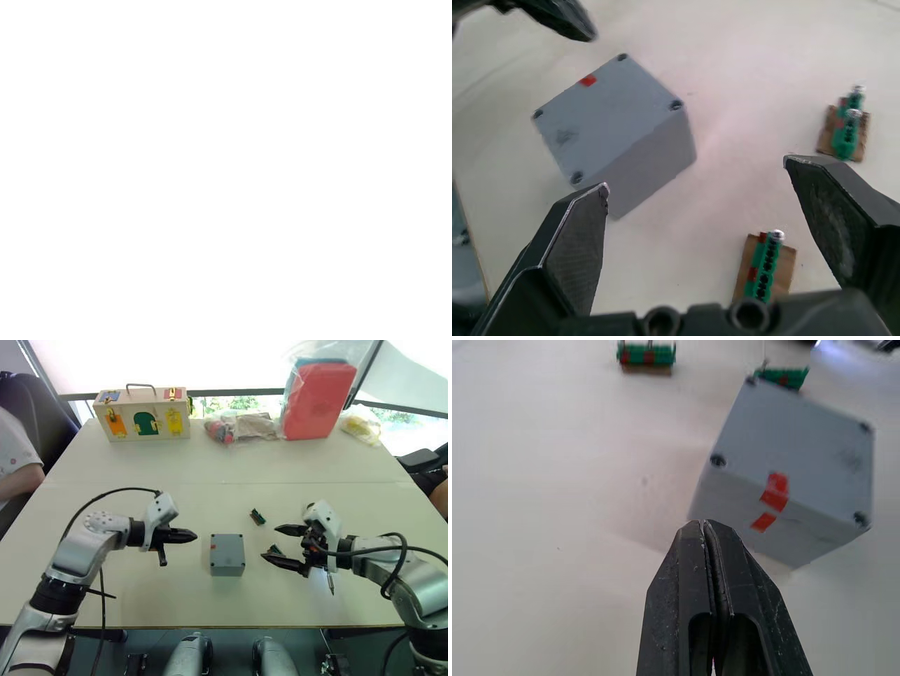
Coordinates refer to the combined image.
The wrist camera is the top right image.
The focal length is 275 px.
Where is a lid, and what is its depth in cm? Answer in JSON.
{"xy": [602, 115], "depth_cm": 15.6}
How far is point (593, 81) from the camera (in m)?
0.17
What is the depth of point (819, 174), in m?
0.08
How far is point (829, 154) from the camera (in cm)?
18.0
